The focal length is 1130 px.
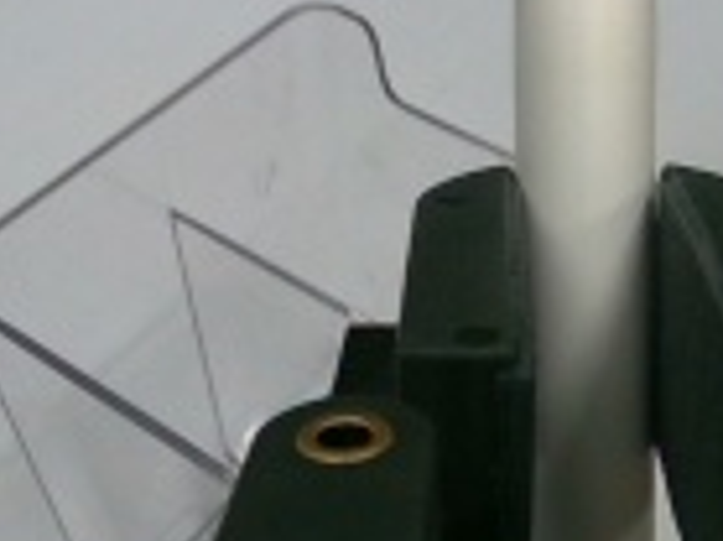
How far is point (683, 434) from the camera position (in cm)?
8.7

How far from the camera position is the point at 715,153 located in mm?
335

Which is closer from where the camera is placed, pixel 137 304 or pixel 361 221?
pixel 137 304

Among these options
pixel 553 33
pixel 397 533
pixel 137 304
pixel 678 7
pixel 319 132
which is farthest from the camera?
pixel 678 7

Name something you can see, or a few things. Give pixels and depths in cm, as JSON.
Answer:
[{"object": "slim white marker", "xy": [585, 163], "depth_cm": 9.3}]

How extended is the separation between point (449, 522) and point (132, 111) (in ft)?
0.983

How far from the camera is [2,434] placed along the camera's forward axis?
0.632 ft

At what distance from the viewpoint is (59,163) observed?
34.5 centimetres

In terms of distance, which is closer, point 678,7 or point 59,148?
point 59,148

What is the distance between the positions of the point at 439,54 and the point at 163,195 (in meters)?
0.186

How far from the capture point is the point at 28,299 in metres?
0.189

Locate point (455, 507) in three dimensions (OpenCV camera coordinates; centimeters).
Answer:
(0.7, 1.6, 7.6)

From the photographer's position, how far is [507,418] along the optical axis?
0.074m

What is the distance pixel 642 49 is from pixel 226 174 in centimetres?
13.4

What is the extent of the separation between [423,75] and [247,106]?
6.24 inches

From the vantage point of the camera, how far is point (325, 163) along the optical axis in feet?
0.771

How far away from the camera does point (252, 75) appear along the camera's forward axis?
21.4 cm

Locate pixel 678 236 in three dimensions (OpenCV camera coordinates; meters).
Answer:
(0.026, -0.003, 0.089)
